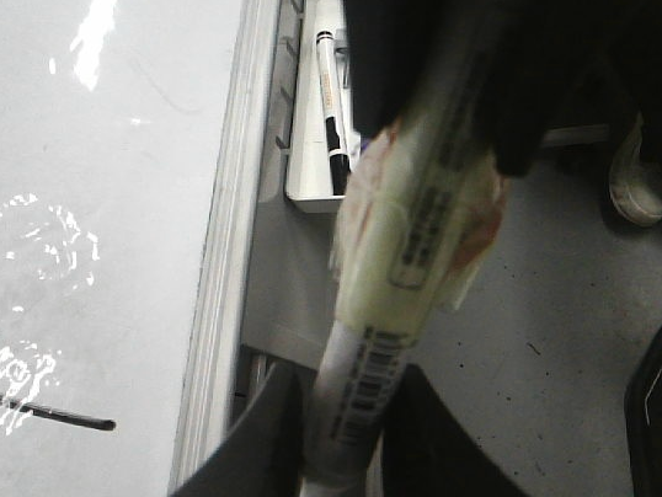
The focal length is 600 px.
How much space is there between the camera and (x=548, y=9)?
0.216 ft

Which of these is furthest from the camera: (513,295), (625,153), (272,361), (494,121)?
(513,295)

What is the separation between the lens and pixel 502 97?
0.08 m

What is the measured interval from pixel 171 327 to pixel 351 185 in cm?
17.1

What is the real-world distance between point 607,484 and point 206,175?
2.880 ft

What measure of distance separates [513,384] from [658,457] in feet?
0.81

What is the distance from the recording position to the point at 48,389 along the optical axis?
0.22 meters

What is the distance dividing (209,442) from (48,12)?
186 millimetres

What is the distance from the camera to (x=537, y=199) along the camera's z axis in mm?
1084

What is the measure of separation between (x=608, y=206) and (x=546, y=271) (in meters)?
0.15

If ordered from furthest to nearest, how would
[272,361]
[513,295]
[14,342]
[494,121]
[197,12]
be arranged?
[513,295]
[272,361]
[197,12]
[14,342]
[494,121]

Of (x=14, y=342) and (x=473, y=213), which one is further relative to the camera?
(x=14, y=342)

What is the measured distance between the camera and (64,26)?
0.26 meters

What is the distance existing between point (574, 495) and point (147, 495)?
2.824ft

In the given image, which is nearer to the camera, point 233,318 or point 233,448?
point 233,448

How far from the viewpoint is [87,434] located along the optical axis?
22.7 cm

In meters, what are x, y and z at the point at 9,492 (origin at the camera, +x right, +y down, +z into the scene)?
(-0.108, 0.082, 0.210)

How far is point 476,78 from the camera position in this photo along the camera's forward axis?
7.9 centimetres

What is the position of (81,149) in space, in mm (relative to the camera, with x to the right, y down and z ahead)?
(-100, -40, 248)

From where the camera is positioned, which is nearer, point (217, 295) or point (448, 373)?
point (217, 295)

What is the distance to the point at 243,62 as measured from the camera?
11.65 inches

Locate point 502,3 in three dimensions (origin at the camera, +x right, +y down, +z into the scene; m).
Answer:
(0.021, -0.030, 0.073)

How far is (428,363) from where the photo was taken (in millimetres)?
1059
